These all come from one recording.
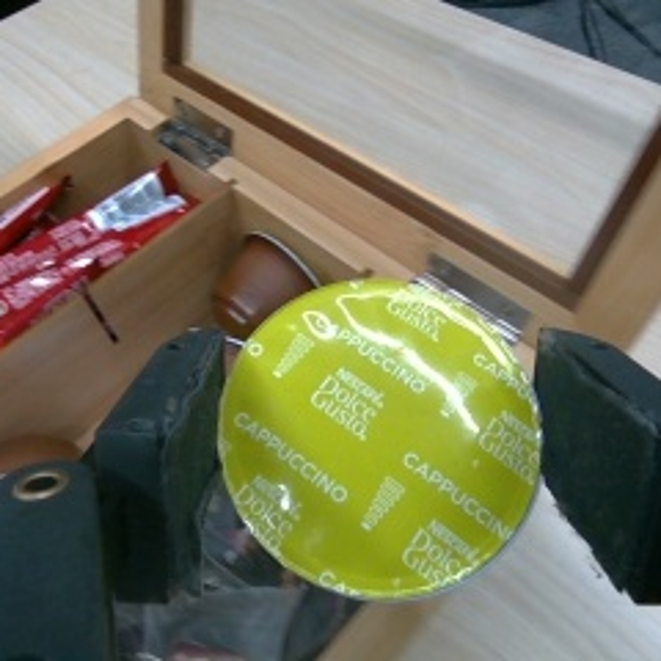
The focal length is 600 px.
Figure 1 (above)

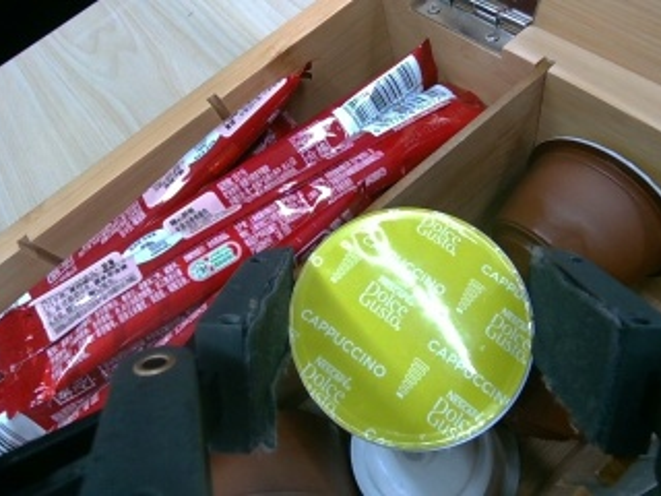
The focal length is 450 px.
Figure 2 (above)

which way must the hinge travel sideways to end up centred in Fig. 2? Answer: left
